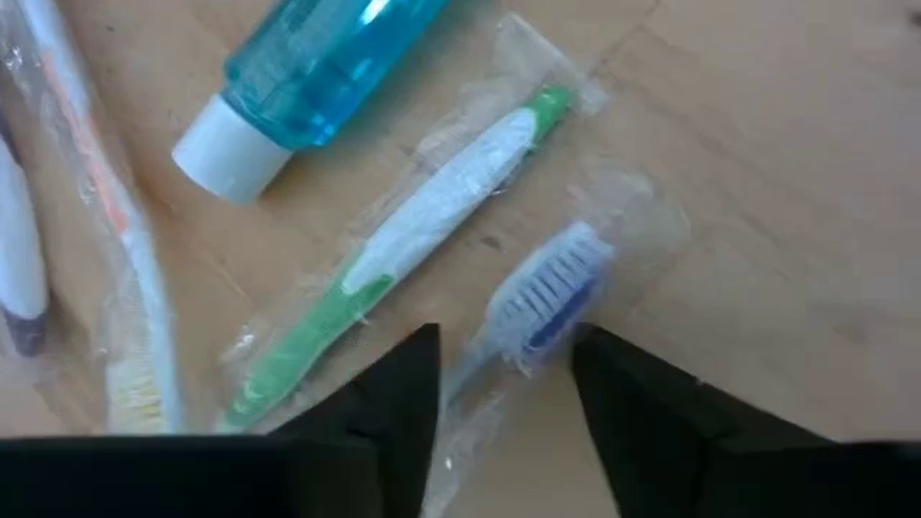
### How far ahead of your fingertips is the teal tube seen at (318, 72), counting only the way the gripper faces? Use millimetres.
Approx. 6 millimetres.

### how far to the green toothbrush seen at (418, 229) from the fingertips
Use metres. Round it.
Approx. 0.03 metres.

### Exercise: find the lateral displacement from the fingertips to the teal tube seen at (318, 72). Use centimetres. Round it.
Left 4 centimetres.

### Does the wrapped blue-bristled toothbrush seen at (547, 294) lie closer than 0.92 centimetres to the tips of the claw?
No.

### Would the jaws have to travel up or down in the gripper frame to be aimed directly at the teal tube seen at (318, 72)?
Up.

